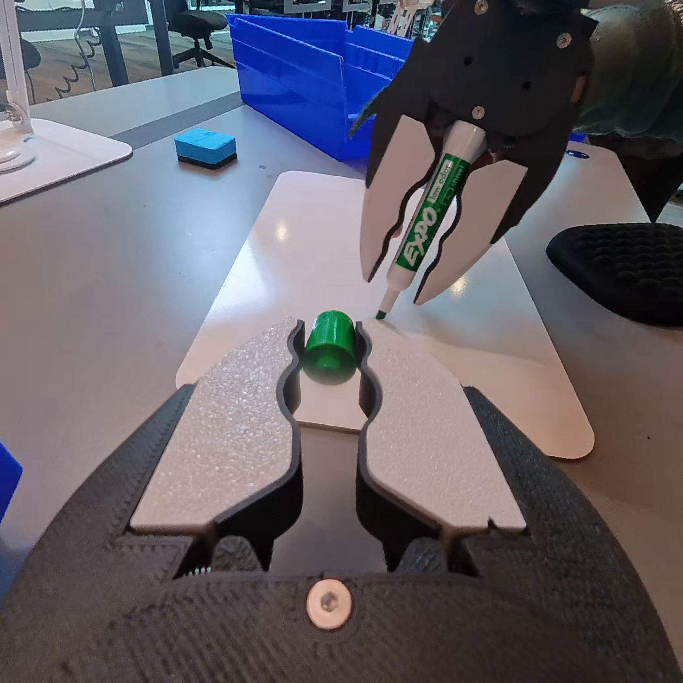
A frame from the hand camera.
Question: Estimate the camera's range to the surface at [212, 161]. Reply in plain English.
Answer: About 40 centimeters from the camera.

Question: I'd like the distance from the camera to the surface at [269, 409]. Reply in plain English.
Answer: The depth is 9 centimeters.

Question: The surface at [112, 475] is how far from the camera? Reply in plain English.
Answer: 7 centimeters from the camera.

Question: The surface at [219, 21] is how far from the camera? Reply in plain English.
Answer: Estimated at 328 centimeters.

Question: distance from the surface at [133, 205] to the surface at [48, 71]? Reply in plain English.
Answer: 356 centimeters

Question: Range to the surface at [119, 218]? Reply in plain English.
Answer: 31 centimeters.

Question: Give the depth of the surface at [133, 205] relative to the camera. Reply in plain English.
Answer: Roughly 33 centimeters from the viewpoint.

